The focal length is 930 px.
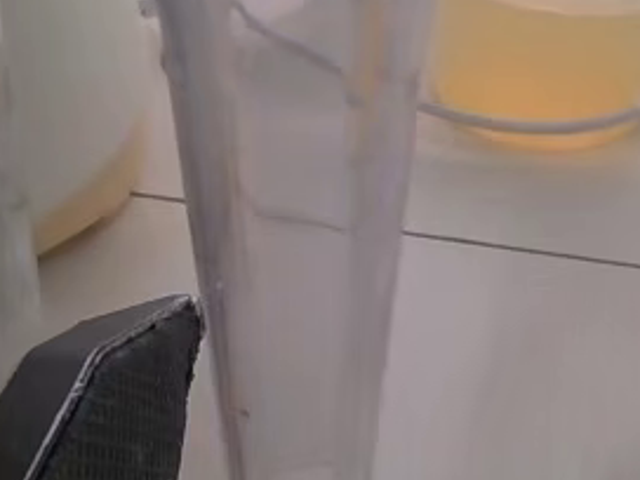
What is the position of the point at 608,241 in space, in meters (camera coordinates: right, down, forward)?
(0.091, 0.000, 0.285)

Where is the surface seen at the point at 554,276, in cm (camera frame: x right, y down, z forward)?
(6.9, 1.1, 26.9)

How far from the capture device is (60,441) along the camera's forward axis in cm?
6.7

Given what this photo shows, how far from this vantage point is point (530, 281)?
267 mm

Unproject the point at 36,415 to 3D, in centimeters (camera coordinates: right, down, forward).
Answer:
(-2.1, 1.3, 7.0)

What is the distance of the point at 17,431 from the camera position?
0.223 ft

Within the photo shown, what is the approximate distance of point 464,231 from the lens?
0.936 feet

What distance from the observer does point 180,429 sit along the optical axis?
0.303 ft

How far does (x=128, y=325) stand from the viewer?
8.7cm

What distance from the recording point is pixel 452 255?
275mm

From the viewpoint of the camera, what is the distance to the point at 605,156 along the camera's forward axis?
0.322 metres

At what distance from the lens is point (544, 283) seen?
10.48 inches
